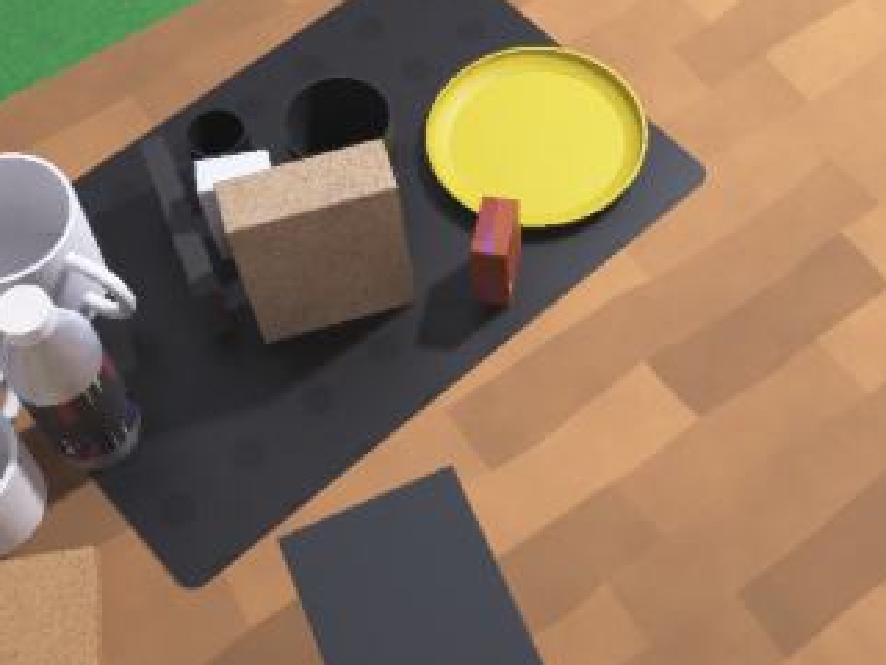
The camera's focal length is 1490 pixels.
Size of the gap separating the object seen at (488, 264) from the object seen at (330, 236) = 3.7 centimetres
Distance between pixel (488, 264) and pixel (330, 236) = 10.3 centimetres
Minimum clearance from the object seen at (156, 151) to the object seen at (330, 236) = 1.6 centimetres
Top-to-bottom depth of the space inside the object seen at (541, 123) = 1.0 centimetres
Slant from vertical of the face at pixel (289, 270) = 0 deg
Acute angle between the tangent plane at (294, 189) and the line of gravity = 90 deg
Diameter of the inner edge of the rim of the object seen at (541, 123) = 14.5 centimetres
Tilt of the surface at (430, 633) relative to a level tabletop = 0 deg
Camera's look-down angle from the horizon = 61 deg
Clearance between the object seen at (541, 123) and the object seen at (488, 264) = 1.2 centimetres
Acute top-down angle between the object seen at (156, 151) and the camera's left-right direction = 68 deg
